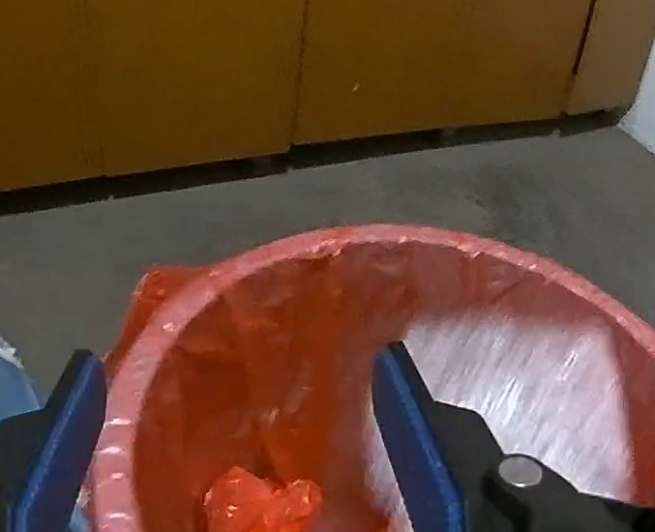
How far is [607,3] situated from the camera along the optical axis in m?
1.297

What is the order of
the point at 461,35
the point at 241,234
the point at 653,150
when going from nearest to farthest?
1. the point at 241,234
2. the point at 461,35
3. the point at 653,150

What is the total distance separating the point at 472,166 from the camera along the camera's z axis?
1.375 meters

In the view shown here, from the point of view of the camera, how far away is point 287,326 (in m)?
0.312

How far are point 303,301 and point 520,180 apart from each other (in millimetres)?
1166

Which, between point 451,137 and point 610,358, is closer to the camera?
point 610,358

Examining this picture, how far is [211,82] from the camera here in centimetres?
101.5

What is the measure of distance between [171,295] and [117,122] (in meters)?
0.828

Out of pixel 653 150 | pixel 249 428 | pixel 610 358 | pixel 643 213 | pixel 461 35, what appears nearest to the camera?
pixel 610 358

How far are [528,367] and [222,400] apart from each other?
6.69 inches

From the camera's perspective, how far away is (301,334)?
1.056 feet

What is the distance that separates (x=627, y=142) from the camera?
162.6 cm

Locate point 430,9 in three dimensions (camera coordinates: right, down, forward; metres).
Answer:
(0.218, -0.507, 1.110)

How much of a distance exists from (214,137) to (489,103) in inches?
26.53

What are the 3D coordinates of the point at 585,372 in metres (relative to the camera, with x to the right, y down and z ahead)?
(0.143, 0.060, 0.303)

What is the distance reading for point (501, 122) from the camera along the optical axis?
142.0 centimetres

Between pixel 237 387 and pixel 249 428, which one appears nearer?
pixel 237 387

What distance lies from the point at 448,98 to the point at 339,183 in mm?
325

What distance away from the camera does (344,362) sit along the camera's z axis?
1.160 feet

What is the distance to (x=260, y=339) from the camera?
0.300m

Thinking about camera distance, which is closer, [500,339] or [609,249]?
[500,339]

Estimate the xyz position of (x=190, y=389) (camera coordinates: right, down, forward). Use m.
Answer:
(-0.060, 0.056, 0.259)

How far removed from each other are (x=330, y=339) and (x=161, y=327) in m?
0.117
